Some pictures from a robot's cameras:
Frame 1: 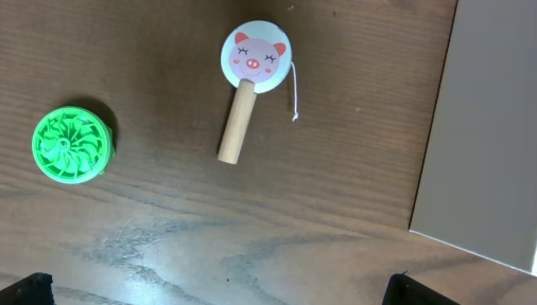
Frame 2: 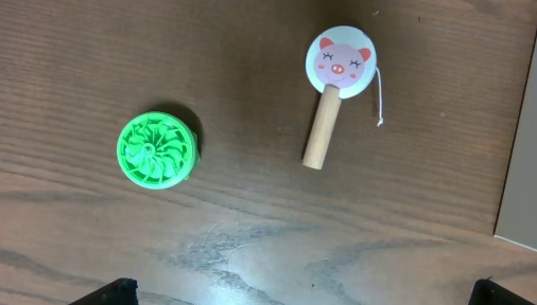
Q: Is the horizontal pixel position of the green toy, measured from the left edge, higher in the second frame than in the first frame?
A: Yes
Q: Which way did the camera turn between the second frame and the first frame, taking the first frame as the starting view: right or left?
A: Left
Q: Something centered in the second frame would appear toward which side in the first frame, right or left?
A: Left
